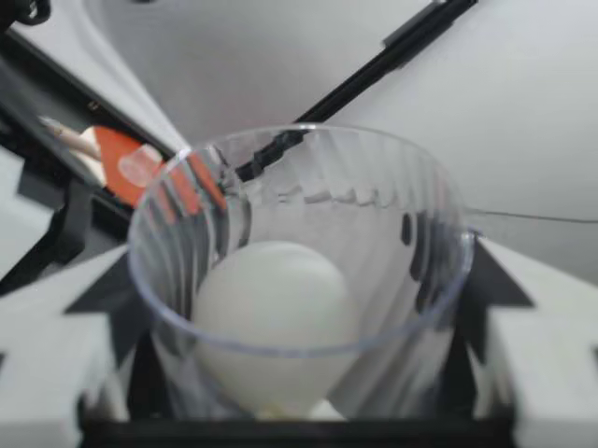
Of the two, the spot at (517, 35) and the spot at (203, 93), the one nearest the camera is the spot at (517, 35).
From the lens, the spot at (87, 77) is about 0.76 m away.
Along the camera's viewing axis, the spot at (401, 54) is 0.78 m out.
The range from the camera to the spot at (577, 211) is 0.82 m.
